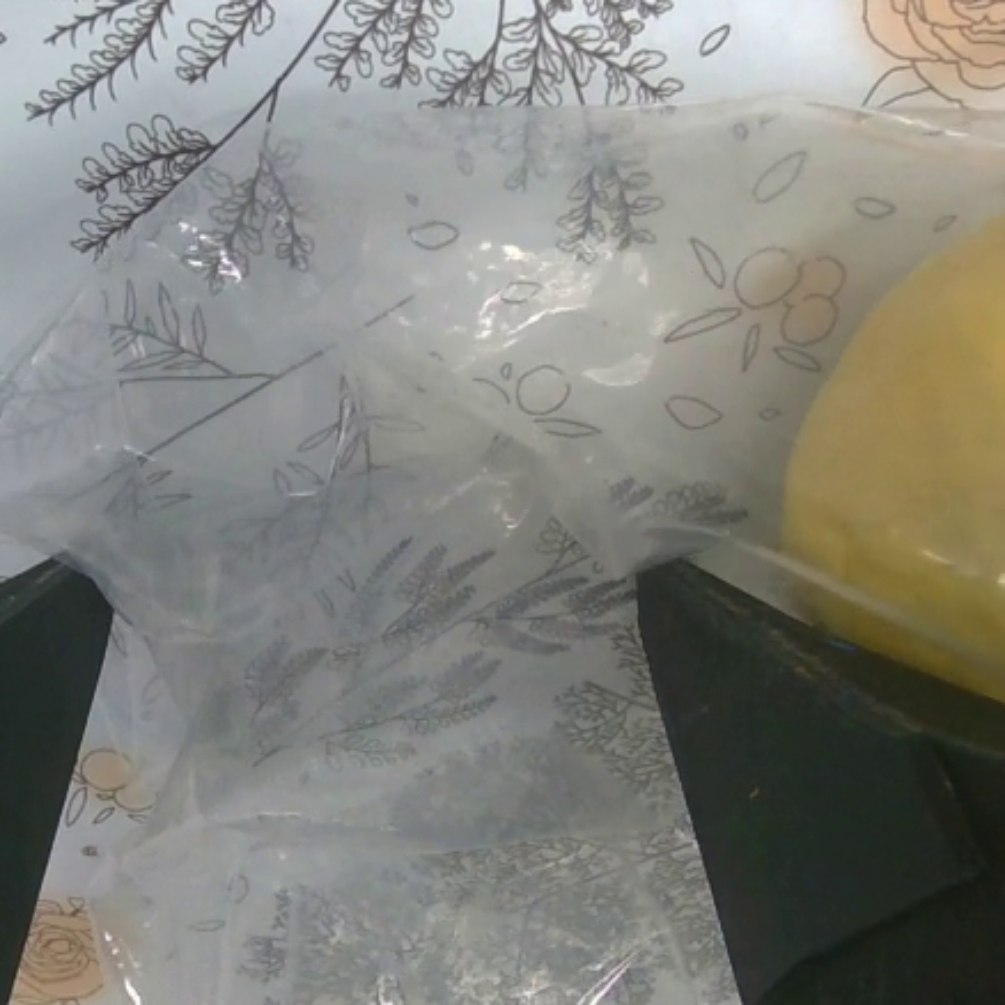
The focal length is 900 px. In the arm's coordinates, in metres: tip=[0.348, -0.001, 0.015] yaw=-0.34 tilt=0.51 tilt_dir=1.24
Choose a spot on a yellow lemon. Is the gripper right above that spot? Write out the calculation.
Yellow lemon: pixel (962, 460)
Going straight down, the gripper lands at: (373, 565)
Error right in the picture ≈ 0.064 m
Error up in the picture ≈ 0.035 m
Picture right, in the arm's axes = (cos(yaw), sin(yaw)) = (cos(-0.34), sin(-0.34)) = (0.943, -0.333)
Picture up, in the arm's axes = (-sin(yaw), cos(yaw)) = (0.333, 0.943)
Move = error right × picture right + error up × picture up = 0.064 × (0.943, -0.333) + 0.035 × (0.333, 0.943) = (0.072, 0.012) m
New position = tip + move = (0.348, -0.001) + (0.072, 0.012) = (0.420, 0.011) m
Length of the move = √(0.072² + 0.012²) = 0.073 m
Lined up (within 0.02 m)? 0.073 ≥ 0.02, so no
